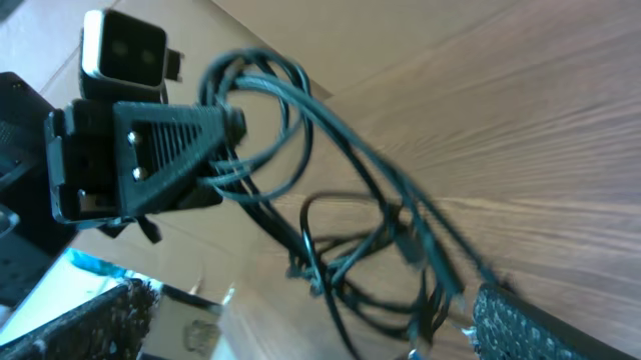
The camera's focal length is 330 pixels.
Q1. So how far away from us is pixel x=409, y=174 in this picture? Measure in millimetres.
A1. 562

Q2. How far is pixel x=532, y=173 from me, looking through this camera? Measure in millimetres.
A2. 378

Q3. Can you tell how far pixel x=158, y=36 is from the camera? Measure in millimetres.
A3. 215

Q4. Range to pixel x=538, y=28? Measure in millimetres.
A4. 482

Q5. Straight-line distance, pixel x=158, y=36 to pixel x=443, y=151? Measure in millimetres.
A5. 435

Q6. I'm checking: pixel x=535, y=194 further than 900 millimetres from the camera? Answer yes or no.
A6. no

